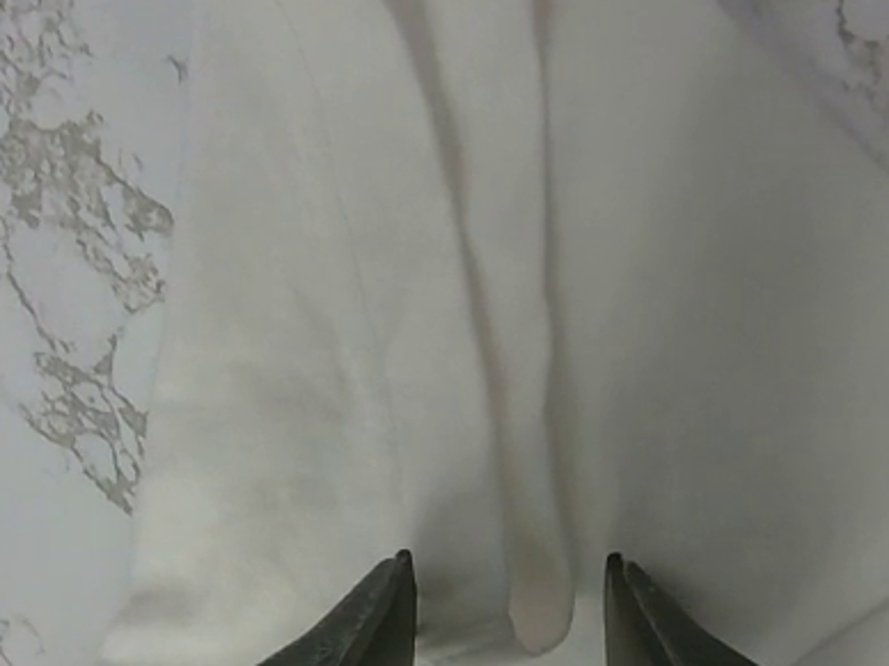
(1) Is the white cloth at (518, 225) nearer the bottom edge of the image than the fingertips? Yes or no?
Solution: No
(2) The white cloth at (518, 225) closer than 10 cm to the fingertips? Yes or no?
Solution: Yes
